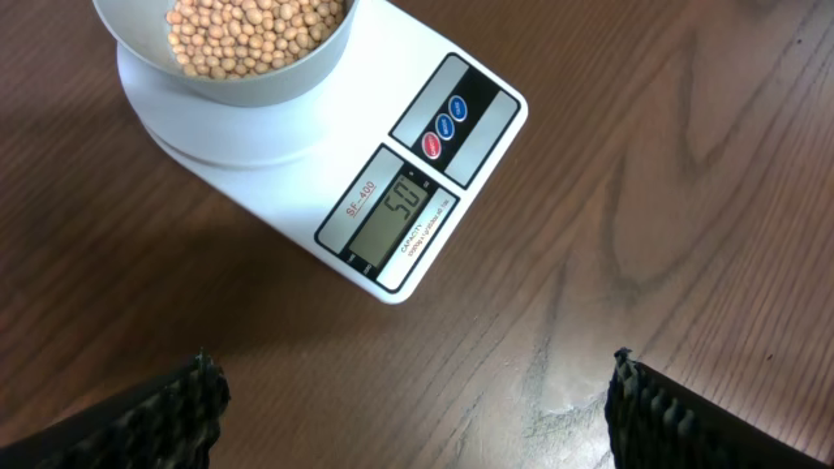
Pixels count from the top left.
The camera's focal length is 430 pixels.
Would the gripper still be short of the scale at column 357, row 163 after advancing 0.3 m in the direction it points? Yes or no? No.
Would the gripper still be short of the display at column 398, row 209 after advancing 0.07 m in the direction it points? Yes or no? Yes.
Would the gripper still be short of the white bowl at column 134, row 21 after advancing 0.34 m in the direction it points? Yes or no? No.
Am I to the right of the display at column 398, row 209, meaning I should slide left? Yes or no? Yes.
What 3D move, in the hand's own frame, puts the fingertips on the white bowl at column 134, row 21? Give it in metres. Move 0.128 m to the left, 0.076 m up and 0.141 m forward.
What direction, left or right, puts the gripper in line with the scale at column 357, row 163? Left, as far as I can tell.
